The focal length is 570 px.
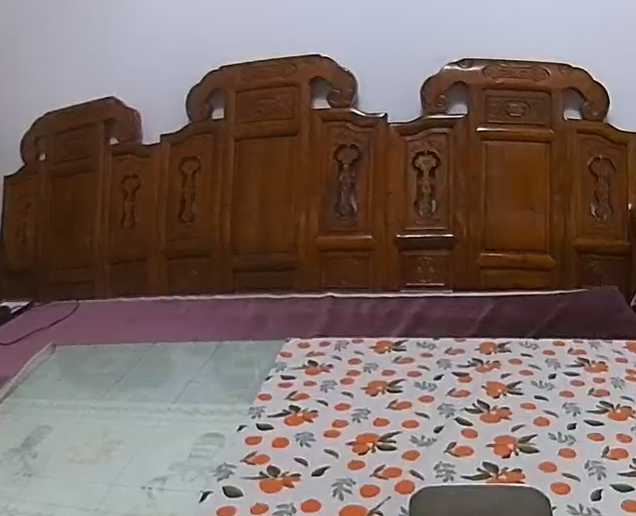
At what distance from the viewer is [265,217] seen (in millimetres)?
1654

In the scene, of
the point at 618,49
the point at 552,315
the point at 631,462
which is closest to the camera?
the point at 631,462

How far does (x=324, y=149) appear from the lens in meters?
1.617

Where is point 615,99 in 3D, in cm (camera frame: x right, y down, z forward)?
(80.7, -49.6, 143.5)

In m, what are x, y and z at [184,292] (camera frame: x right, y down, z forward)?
(-0.413, 0.089, 1.715)

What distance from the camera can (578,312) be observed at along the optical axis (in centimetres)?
126.2

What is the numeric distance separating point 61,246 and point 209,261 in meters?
0.588

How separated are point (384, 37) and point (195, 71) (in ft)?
1.927

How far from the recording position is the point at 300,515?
0.519 meters

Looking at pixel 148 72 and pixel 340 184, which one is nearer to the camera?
pixel 340 184

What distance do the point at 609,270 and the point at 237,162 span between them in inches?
43.80

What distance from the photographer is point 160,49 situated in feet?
5.670

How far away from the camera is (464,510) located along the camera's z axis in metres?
0.457

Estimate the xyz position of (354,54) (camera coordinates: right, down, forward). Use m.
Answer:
(0.077, -0.596, 1.595)

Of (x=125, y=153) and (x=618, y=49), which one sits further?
(x=125, y=153)

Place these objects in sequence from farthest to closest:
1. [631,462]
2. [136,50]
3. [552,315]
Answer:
1. [136,50]
2. [552,315]
3. [631,462]

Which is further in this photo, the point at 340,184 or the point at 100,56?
the point at 100,56

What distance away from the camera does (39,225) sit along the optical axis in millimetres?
1858

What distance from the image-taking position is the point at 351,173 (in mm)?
1598

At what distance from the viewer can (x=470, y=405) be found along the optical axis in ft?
2.265

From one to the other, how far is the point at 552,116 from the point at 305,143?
695 mm

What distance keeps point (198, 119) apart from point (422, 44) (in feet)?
2.261

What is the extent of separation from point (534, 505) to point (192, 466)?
1.295 ft
